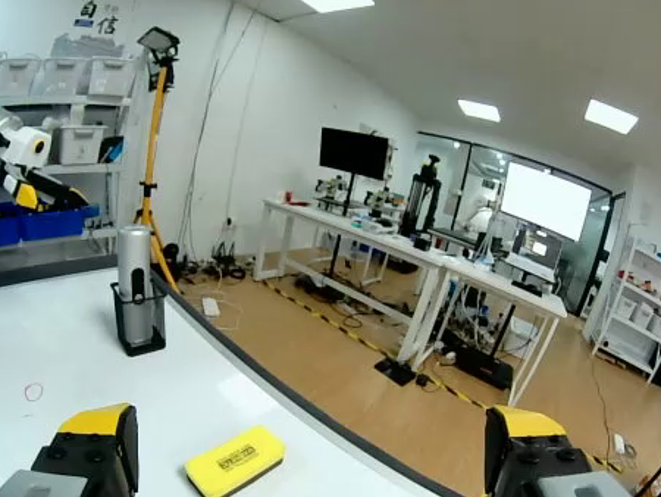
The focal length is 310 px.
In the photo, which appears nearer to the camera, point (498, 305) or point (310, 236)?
point (498, 305)

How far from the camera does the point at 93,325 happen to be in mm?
422

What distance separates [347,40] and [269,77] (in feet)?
3.61

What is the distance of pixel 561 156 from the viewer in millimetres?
4291

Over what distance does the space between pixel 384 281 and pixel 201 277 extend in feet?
6.81

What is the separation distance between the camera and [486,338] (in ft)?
7.94

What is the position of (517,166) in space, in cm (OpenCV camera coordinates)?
(125.4, -57.0, 175.5)

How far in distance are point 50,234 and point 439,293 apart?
2440 mm

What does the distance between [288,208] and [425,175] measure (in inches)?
97.94

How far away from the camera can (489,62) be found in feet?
8.67

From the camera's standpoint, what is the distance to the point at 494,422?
0.254ft

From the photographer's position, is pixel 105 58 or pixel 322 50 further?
pixel 322 50

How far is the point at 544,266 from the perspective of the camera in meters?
1.73

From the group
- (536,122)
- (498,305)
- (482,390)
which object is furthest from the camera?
(536,122)

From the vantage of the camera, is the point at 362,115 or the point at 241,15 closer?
the point at 241,15

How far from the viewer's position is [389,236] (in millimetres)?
2105

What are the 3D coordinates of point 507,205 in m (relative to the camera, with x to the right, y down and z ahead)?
(1.195, -0.315, 1.839)

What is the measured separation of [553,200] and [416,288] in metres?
2.18

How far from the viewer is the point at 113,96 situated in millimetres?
1327

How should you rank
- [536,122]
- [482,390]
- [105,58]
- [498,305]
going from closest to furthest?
[105,58]
[482,390]
[498,305]
[536,122]

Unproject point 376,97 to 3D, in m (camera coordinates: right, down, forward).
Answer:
(0.752, -2.393, 4.471)

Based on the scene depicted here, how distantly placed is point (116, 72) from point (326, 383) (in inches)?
86.43

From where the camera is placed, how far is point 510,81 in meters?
2.87
